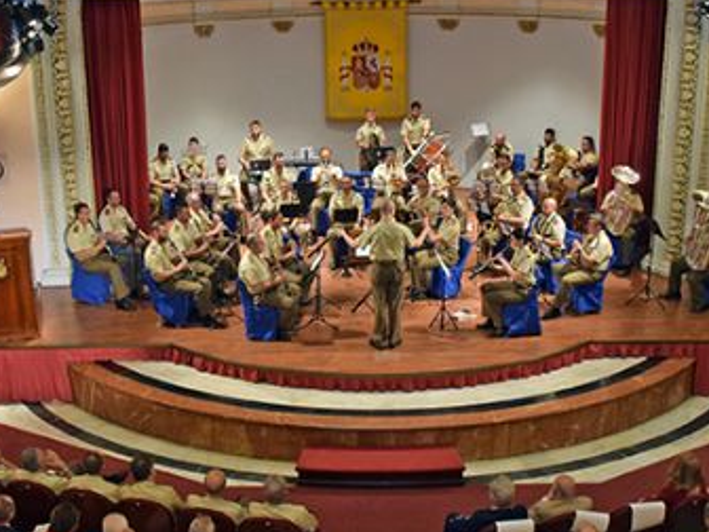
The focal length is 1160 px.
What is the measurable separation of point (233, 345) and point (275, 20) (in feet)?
25.7

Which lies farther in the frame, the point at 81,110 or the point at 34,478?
the point at 81,110

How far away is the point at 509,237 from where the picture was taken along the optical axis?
41.8 feet

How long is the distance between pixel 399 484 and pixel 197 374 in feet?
8.35

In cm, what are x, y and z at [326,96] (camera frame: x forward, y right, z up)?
(1803, -44, 262)

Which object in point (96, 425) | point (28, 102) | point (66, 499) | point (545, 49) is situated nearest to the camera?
point (66, 499)

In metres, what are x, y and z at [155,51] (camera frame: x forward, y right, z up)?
(17.27, -2.97, 3.18)

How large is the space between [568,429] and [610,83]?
5.28 metres

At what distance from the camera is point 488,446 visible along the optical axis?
10.1 meters

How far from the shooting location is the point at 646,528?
7221 millimetres

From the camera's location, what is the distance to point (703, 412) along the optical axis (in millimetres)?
11103

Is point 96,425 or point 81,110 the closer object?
point 96,425

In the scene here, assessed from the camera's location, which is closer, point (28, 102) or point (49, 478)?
point (49, 478)

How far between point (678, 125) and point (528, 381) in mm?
4412

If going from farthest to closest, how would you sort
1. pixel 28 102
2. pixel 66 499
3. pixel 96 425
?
pixel 28 102
pixel 96 425
pixel 66 499

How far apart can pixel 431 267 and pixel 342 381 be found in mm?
2320

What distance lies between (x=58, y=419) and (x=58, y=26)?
484 centimetres

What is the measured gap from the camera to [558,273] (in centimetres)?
1217

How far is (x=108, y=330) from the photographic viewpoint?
11.9m

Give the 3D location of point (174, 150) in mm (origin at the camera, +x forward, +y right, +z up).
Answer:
(17716, -2758, 1756)

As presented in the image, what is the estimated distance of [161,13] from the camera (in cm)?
1693

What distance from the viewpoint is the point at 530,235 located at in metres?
12.5

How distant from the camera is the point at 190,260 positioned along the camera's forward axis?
12.0m
